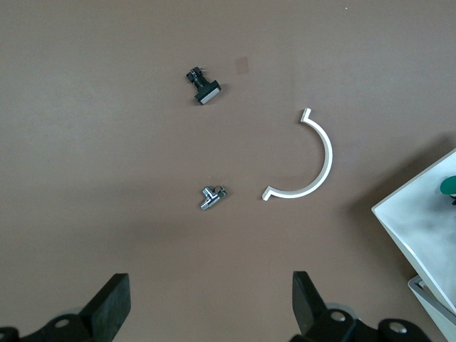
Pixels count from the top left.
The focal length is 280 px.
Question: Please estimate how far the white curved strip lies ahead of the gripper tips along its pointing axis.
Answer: 38.0 centimeters or so.

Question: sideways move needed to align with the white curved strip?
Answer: Best guess: 17.1 centimeters right.

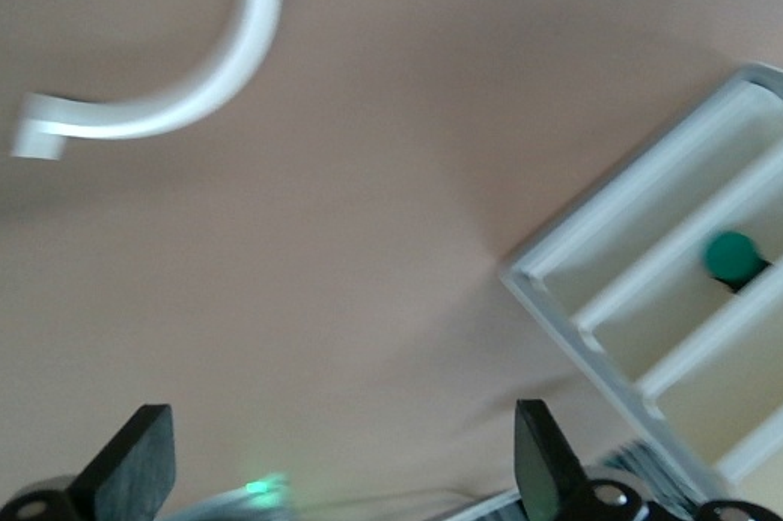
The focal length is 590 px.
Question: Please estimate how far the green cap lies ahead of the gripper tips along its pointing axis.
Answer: 30.0 centimeters or so.

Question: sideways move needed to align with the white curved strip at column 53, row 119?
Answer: Best guess: 15.3 centimeters left.

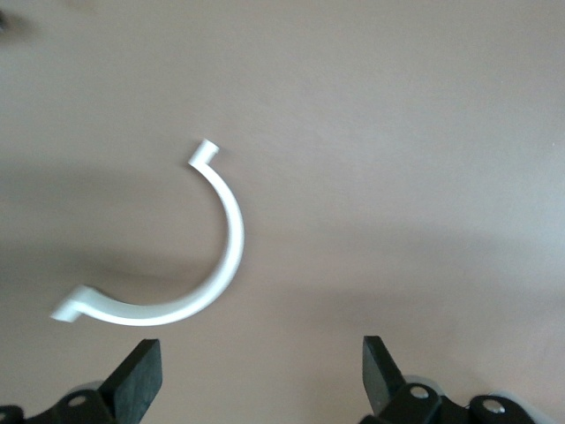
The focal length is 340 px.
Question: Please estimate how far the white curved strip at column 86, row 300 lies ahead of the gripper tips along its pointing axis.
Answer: 12.6 centimeters or so.

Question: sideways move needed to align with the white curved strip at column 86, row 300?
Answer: Best guess: 16.0 centimeters left.

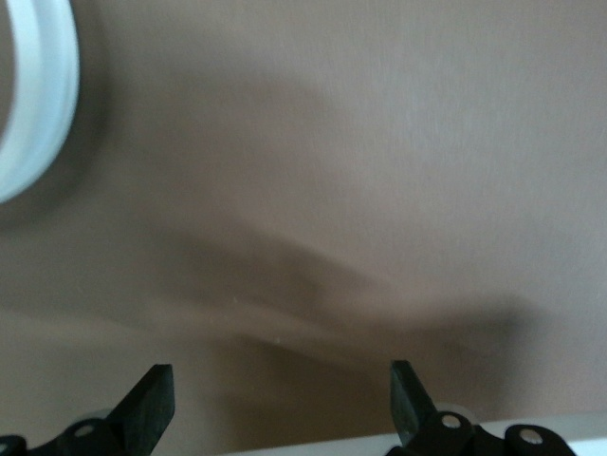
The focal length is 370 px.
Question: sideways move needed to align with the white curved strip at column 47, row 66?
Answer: Best guess: 8.4 centimeters left.

